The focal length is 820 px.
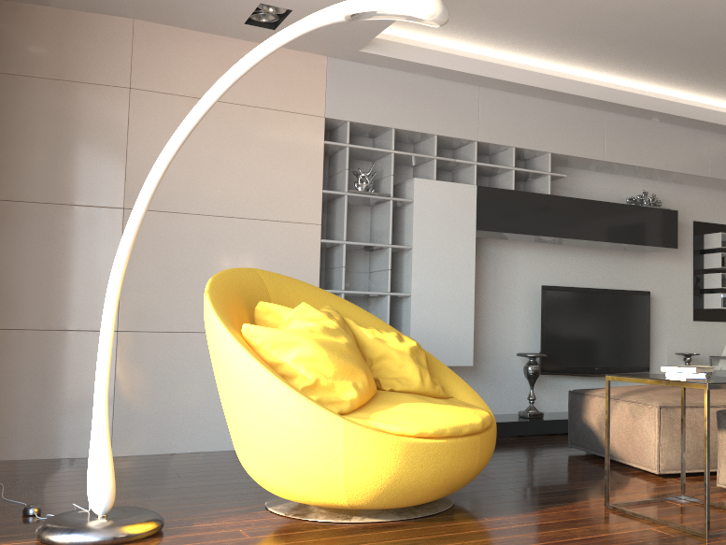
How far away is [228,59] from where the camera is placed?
17.1ft

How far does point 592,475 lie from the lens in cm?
415

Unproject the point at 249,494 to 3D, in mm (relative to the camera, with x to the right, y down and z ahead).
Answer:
(-491, 976, 3736)

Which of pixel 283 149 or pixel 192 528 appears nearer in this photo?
pixel 192 528

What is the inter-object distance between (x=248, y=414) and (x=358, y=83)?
309cm

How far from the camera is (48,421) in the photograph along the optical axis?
189 inches

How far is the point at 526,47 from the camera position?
553 centimetres

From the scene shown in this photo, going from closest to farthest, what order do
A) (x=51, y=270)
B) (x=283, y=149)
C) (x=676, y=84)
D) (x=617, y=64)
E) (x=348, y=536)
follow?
1. (x=348, y=536)
2. (x=51, y=270)
3. (x=283, y=149)
4. (x=617, y=64)
5. (x=676, y=84)

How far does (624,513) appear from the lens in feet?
10.7

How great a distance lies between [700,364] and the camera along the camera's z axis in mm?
6999

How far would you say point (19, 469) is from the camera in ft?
14.6

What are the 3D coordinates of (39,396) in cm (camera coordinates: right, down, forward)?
(-173, 67, 480)

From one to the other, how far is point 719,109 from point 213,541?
220 inches

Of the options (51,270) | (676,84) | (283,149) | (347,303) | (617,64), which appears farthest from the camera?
(676,84)

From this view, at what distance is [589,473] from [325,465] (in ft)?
6.24

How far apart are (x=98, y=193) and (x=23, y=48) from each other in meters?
0.88

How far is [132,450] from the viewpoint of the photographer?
4894mm

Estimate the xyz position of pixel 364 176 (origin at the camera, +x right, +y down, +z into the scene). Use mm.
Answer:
(19, -643, 5568)

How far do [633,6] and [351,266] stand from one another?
99.6 inches

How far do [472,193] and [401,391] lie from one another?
247cm

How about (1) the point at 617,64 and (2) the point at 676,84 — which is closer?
(1) the point at 617,64

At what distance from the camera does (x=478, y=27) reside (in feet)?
17.2

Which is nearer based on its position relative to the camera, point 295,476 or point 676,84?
point 295,476
